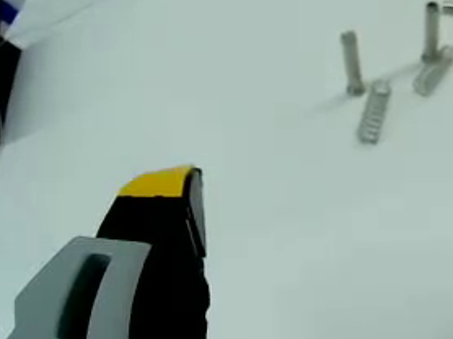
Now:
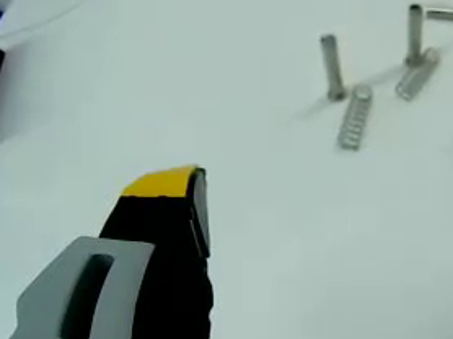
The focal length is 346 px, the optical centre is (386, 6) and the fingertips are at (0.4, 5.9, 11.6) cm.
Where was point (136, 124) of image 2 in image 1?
[147, 121]
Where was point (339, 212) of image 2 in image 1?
[356, 205]
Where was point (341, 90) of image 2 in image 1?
[360, 85]
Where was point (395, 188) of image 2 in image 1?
[411, 181]
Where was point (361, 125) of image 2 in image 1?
[380, 119]
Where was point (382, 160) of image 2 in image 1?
[398, 155]
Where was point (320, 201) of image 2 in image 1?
[337, 194]
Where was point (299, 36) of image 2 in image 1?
[316, 34]
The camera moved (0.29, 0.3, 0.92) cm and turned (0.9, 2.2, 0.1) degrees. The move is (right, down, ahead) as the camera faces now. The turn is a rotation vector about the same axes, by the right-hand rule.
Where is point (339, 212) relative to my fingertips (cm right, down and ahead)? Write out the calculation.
In image 1: (356, 205)
Lens distortion: too large to triangulate
Depth ≈ 18.9 cm
Right of the camera ≈ -3.0 cm
Down from the camera ≈ 13.0 cm
From the fingertips = (right, down, depth) - fingertips = (-3.0, 13.0, 18.9) - (0.4, 5.9, 11.6) = (-3.4, 7.1, 7.3) cm
Between the fingers? no
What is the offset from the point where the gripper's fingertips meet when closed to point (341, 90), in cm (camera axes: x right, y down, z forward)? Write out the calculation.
In image 1: (360, 85)
Lens distortion: small
Without the rotation = (360, 85) rotated by (-0.9, -2.2, -0.1) degrees = (347, 91)
Parallax in x = 347 - 341 = 6 px, too small to triangulate
Depth ≈ 26.9 cm
Right of the camera ≈ -3.6 cm
Down from the camera ≈ 6.7 cm
From the fingertips = (right, down, depth) - fingertips = (-3.6, 6.7, 26.9) - (0.4, 5.9, 11.6) = (-4.0, 0.8, 15.3) cm
Between the fingers? no
